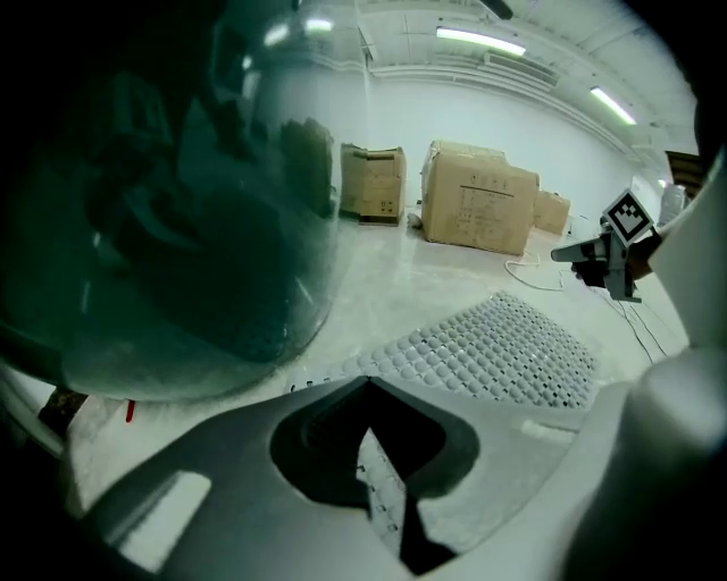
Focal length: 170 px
Of the spot at (450, 190) and the spot at (285, 348), the shallower in depth is the spot at (285, 348).
By my estimate, the spot at (470, 358) is 0.280 m from the camera.
In camera coordinates, the spot at (464, 152) has a depth of 0.837 m.
Seen from the camera, the spot at (404, 140) lies at a depth of 2.305 m.
The spot at (389, 145) and the spot at (374, 451) differ in depth, and the closer of them is the spot at (374, 451).
